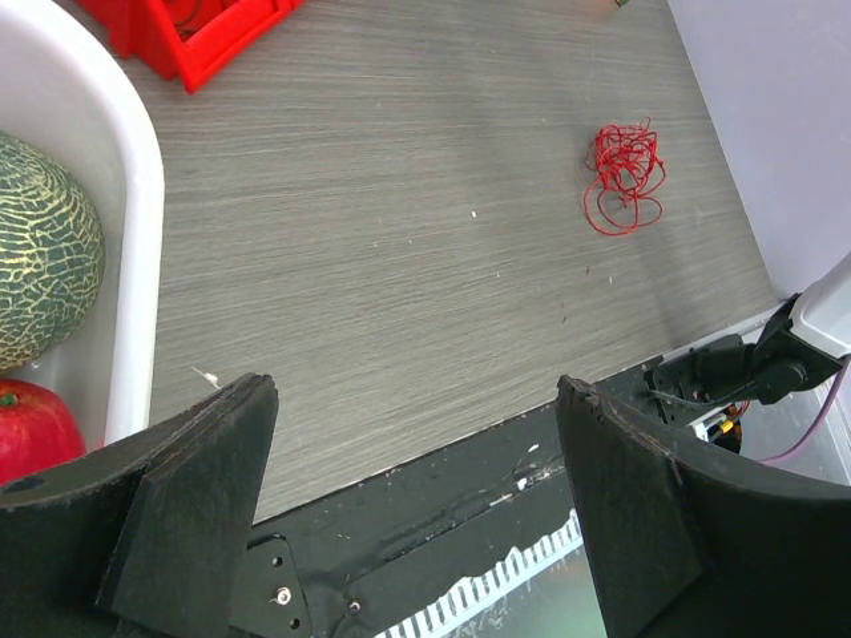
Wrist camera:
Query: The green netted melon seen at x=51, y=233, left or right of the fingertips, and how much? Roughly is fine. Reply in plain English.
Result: The sideways correction needed to align the end effector with the green netted melon seen at x=51, y=233 is 6 inches to the left.
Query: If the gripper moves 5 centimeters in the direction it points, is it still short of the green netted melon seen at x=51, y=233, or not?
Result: yes
